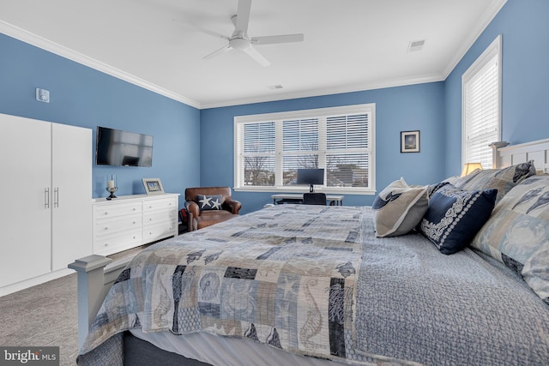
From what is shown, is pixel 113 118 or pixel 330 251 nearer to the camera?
pixel 330 251

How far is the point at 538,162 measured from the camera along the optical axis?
1749mm

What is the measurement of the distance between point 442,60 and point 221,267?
4175mm

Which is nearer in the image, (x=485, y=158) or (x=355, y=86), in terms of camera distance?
(x=485, y=158)

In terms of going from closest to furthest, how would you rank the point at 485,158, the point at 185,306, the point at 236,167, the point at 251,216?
the point at 185,306, the point at 251,216, the point at 485,158, the point at 236,167

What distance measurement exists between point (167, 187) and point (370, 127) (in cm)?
394

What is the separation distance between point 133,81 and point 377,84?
4.06 meters

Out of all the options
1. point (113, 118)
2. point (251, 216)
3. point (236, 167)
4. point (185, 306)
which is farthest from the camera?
point (236, 167)

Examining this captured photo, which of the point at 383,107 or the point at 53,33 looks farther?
the point at 383,107

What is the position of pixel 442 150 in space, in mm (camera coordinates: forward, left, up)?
(4270, -2722, 529)

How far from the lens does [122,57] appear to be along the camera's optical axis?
11.5 ft

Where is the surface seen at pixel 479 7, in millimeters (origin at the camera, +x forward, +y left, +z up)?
(2504, -1948, 1674)

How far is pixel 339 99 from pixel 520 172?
377 centimetres

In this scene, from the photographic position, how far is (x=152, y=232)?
4.21 metres

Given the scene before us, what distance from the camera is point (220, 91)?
4969 millimetres

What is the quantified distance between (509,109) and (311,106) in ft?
10.3

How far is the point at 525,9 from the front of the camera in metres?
2.05

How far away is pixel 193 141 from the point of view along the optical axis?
18.9 feet

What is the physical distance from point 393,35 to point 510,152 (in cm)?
177

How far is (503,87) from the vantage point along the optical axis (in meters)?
2.40

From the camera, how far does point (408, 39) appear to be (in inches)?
122

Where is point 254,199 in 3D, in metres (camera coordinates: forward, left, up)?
(5.50, 0.42, -0.34)

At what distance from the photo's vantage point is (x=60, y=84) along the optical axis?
10.8ft
